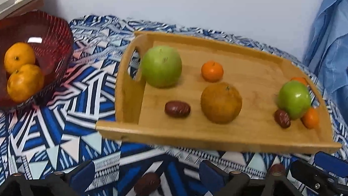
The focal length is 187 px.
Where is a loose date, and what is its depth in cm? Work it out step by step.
Pixel: (147, 184)
Opposite edges: (140, 176), (153, 192)
Size in the image = sqrt((153 - 140)^2 + (192 - 176)^2) = 21 px
Physical size: about 2.0 cm
Distance = focal length * physical size / size in the image = 187 * 2.0 / 21 = 17.8 cm
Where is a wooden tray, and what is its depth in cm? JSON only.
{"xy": [199, 140], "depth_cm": 19.2}
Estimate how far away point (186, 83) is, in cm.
27.8
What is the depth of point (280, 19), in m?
0.446
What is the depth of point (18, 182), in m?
0.076
